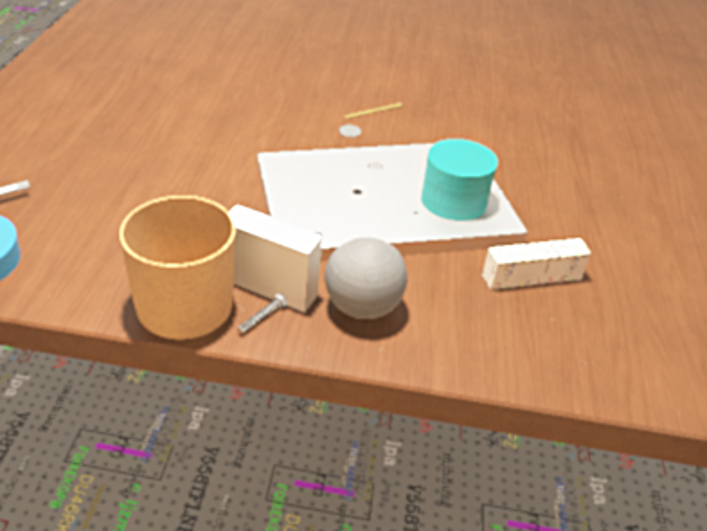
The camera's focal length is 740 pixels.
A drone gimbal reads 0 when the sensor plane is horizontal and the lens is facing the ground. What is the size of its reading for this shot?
50 degrees
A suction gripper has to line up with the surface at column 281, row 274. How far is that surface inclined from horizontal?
90 degrees
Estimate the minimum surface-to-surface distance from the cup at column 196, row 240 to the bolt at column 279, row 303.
13 mm
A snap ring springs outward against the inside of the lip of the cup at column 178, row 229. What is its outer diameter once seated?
71 mm
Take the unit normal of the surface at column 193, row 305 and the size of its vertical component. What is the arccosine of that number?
87 degrees
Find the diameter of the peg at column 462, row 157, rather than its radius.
55 mm
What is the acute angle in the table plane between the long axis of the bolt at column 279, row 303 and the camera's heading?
34 degrees
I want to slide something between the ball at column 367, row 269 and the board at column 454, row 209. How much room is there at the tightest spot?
27 mm
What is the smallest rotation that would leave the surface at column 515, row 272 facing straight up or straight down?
90 degrees
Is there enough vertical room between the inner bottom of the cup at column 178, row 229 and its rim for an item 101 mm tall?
No
